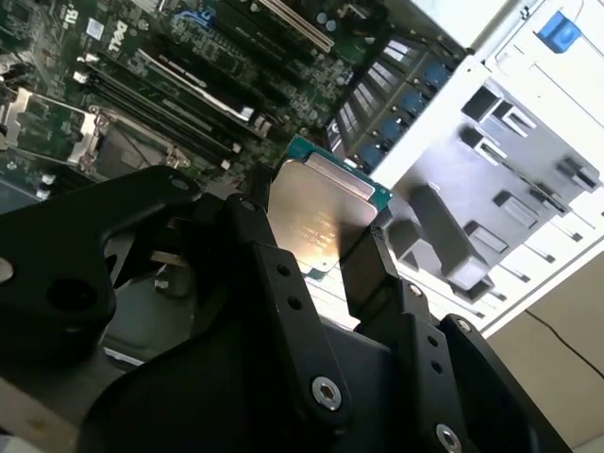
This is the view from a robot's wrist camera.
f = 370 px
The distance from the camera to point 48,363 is 5.8 centimetres.
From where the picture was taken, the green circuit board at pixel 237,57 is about 32.8 centimetres away.
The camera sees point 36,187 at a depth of 39.3 centimetres.
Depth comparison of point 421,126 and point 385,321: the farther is point 421,126.
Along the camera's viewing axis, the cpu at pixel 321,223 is 14.7 centimetres out.
